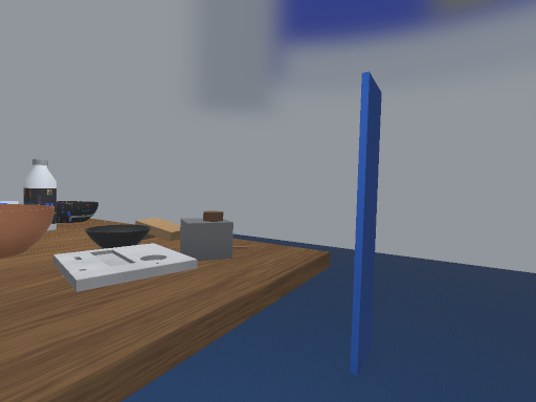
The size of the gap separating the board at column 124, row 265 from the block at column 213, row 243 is 0.6cm.
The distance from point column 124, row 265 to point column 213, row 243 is 13.4cm.
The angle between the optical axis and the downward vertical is 88°.
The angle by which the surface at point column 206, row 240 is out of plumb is 0°.
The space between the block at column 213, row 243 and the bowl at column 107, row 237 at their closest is 6.8cm.
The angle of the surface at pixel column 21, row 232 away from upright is 25°.
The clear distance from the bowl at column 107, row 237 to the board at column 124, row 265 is 1.6cm.
